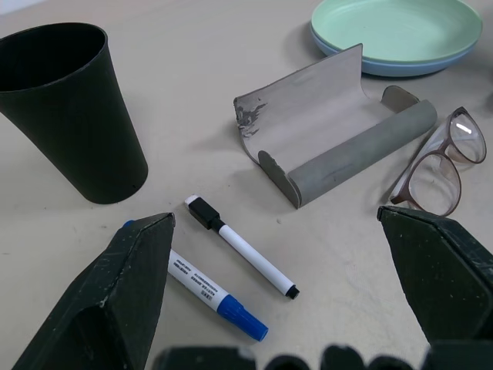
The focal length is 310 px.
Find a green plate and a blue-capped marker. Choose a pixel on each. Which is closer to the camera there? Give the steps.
Green plate: at (427, 32), depth ≈ 37.6 cm
Blue-capped marker: at (182, 270), depth ≈ 19.2 cm
Comparison: 19.2 < 37.6
Answer: blue-capped marker
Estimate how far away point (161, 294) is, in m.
0.089
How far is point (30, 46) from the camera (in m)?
0.196
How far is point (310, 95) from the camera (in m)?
0.281
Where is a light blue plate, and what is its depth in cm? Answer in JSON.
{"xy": [387, 69], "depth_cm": 31.6}
